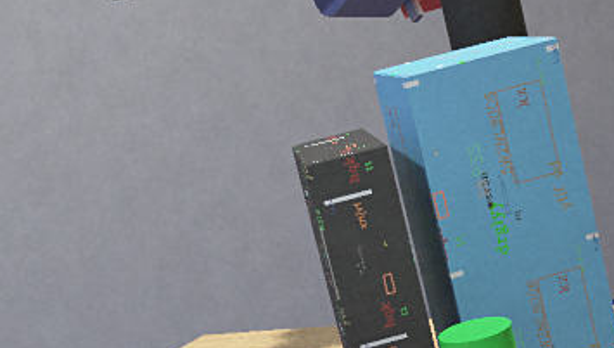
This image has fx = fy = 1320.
How far away does the box at column 502, row 203 sit from the point where this was shot? Round it.
=> About 58cm
Estimate the camera's range to the point at column 448, row 246. Round it.
=> About 58cm
depth from camera for the point at column 556, row 130
Round it.
=> About 58cm
Depth to the point at column 568, row 219, please. Round it.
=> About 59cm
